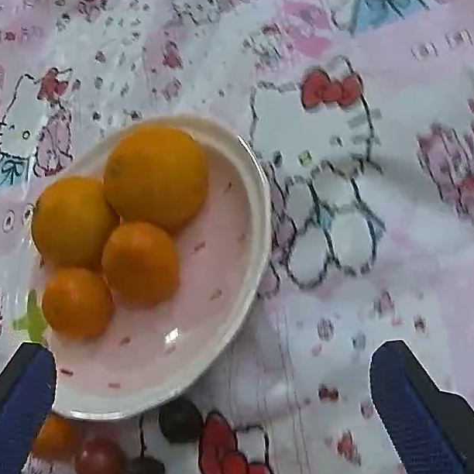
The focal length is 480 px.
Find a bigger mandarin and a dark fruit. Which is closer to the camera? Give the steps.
Bigger mandarin: pixel (156, 177), depth ≈ 26.2 cm
Dark fruit: pixel (100, 460), depth ≈ 22.9 cm
Compare the depths: 22.9 < 26.2
Closer: dark fruit
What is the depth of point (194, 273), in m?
0.274
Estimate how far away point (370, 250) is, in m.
0.215
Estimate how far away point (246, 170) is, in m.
0.262
